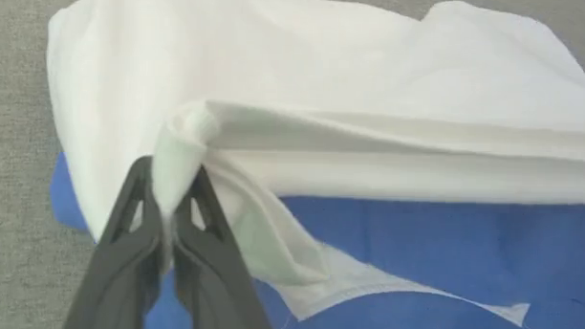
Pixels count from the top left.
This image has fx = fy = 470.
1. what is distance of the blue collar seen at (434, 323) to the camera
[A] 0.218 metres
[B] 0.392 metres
A
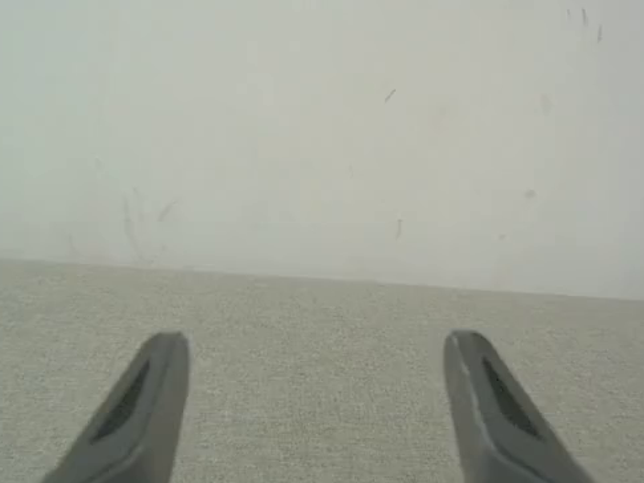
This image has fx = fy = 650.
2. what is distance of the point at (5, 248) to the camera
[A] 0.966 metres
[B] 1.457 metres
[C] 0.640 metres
C
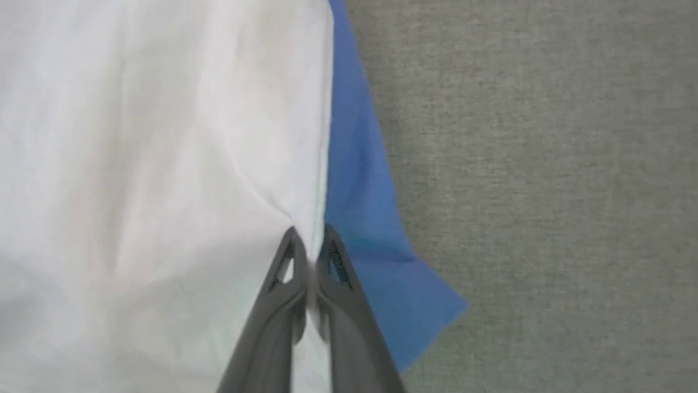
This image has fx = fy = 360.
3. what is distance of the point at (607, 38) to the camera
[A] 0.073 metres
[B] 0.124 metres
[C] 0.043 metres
B
